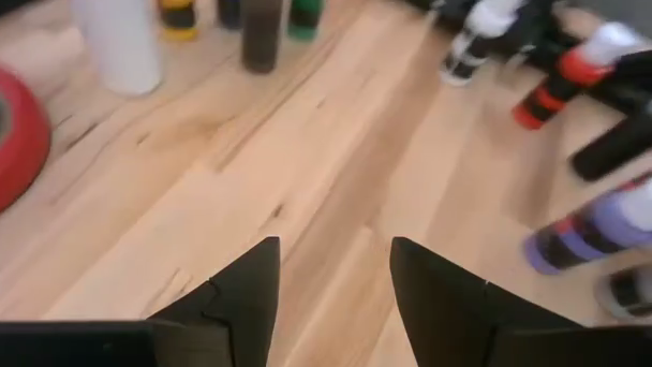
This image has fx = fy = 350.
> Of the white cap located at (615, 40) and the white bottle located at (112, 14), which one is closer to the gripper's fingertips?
The white bottle
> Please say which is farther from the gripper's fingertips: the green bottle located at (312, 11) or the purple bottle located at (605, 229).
The green bottle
